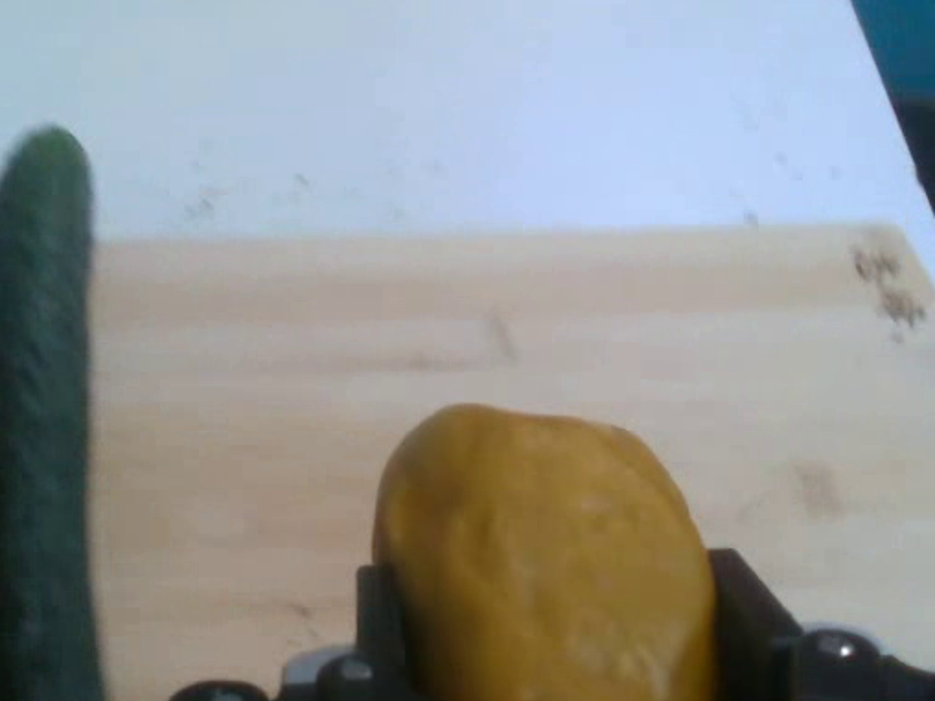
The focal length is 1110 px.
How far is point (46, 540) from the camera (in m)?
0.305
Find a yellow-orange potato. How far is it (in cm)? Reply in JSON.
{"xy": [551, 589], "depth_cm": 15.0}
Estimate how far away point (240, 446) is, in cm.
36.4
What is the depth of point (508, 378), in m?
0.391
